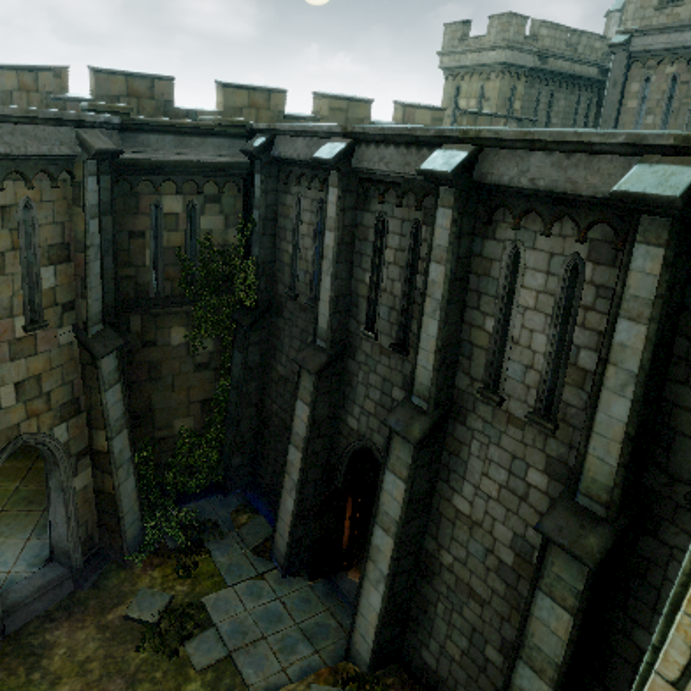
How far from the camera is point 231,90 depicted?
1700 cm

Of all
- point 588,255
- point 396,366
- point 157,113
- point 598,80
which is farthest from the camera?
point 598,80

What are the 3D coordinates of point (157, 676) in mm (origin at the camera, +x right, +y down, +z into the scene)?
(-3727, 6388, 11418)

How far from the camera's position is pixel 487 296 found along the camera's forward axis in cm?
933

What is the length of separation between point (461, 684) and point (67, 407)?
9416 millimetres

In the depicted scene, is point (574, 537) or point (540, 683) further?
point (540, 683)

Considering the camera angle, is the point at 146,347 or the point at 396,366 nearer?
the point at 396,366

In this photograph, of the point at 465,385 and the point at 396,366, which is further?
the point at 396,366

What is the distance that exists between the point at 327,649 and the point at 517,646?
16.2 ft

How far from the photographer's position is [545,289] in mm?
8445

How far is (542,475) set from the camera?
29.7 feet

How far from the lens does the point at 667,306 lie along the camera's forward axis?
6.81 meters

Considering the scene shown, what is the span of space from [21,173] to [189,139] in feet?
15.0

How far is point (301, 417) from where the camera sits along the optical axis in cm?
1306

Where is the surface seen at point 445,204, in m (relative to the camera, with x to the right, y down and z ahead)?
(1.60, -2.32, 9.11)

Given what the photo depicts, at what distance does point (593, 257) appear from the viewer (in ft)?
25.6

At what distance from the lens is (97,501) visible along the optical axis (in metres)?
13.4

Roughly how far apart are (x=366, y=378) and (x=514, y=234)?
15.6 feet

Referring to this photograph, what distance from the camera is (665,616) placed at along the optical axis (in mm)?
4813

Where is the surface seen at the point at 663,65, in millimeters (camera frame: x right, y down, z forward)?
(11682, -10414, 20906)

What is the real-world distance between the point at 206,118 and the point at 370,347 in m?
7.21

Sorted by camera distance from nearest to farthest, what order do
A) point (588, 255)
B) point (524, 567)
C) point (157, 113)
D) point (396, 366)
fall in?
point (588, 255), point (524, 567), point (396, 366), point (157, 113)

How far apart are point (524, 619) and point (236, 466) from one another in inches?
379
